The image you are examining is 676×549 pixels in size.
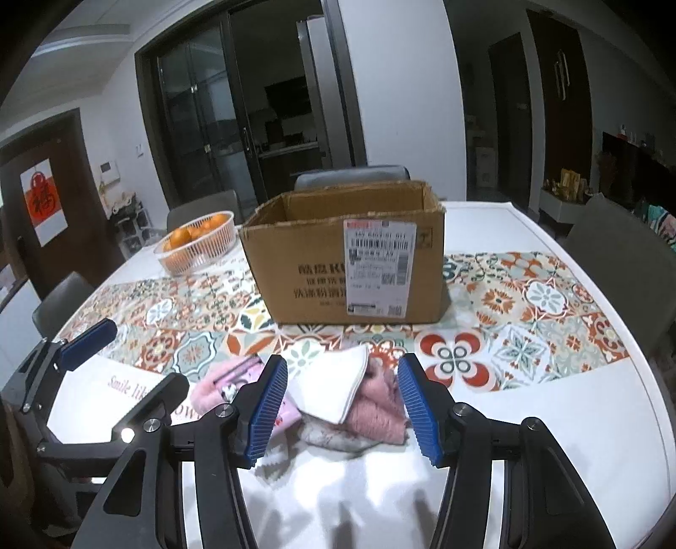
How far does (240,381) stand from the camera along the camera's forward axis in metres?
0.205

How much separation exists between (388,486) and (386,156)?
147.1 cm

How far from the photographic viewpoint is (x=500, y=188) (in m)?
2.862

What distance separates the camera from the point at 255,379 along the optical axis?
0.208m

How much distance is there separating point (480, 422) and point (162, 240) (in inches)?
32.65

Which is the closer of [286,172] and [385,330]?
[385,330]

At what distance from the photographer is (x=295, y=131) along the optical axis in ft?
10.254

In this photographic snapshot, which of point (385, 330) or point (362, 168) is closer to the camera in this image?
point (385, 330)

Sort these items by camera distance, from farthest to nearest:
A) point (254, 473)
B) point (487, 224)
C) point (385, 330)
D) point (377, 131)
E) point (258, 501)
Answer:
point (377, 131) → point (487, 224) → point (385, 330) → point (254, 473) → point (258, 501)

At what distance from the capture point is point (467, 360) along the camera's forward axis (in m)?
0.264

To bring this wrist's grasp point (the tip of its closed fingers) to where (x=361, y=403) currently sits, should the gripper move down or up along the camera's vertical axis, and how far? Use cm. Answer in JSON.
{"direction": "down", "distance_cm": 5.9}

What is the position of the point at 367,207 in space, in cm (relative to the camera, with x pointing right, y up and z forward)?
(3.9, 12.5, 37.8)

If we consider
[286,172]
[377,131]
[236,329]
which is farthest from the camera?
[286,172]

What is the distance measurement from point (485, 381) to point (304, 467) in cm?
20.3

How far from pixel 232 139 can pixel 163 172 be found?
645mm

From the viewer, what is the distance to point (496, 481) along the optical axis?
15.1cm

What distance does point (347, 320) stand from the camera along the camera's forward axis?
33.4cm

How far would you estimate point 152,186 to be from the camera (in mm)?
1542

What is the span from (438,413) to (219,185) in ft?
6.454

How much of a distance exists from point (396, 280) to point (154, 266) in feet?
2.518

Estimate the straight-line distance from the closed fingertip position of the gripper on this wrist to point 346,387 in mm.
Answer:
91

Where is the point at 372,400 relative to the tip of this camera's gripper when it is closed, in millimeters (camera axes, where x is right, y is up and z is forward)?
(25, -57, 78)

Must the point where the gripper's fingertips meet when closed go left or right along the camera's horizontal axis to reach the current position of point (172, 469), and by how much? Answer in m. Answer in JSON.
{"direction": "left", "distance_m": 0.054}

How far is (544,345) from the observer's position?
0.248 metres

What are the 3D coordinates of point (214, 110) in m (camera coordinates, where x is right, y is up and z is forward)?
(-0.856, 1.216, 1.291)

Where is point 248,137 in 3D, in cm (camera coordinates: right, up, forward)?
(-59.4, 97.7, 137.9)

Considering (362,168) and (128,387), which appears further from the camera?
(362,168)
